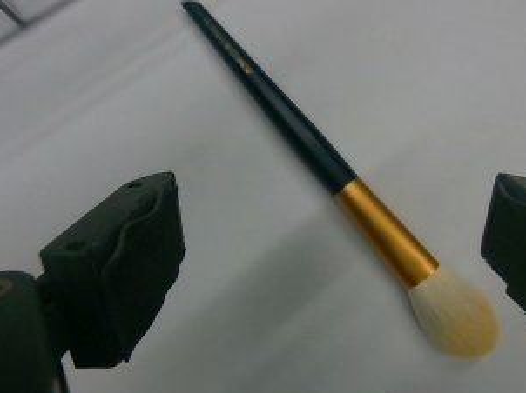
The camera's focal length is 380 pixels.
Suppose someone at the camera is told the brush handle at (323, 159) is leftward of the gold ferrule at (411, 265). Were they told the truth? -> Yes
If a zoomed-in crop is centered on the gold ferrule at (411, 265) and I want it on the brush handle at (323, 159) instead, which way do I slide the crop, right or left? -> Left
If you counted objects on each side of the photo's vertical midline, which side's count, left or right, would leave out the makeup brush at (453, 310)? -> Left
